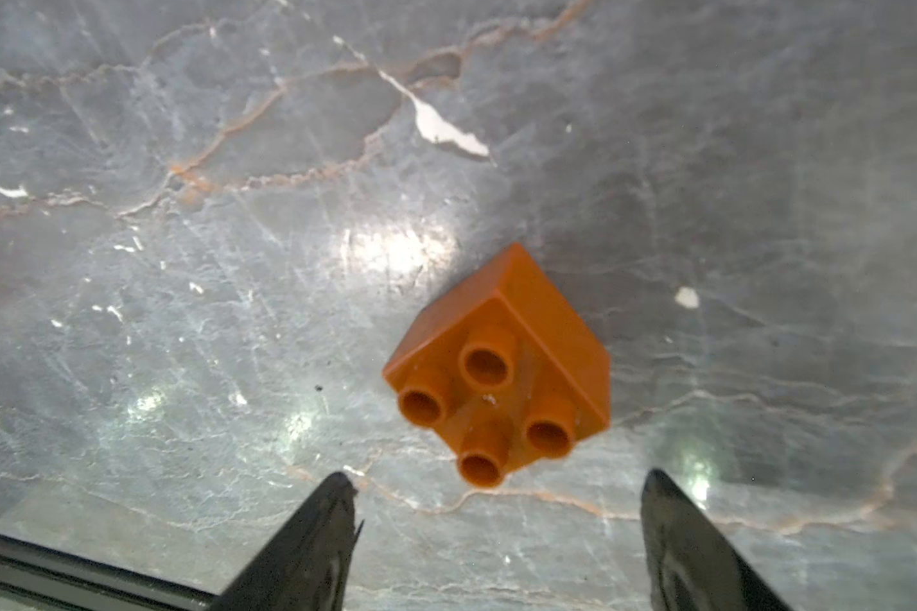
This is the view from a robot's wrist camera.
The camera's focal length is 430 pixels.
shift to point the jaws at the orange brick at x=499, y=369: left by 0.0 cm, then up by 3.7 cm
